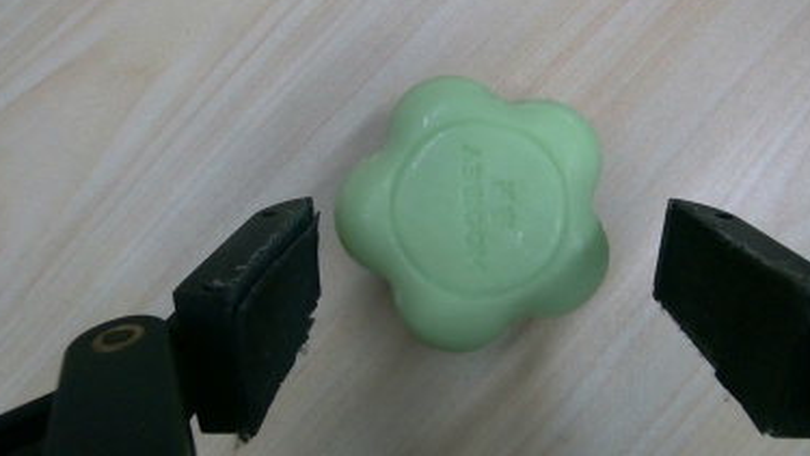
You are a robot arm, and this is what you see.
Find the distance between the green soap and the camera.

The camera is 3.9in from the green soap.

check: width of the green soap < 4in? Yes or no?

Yes

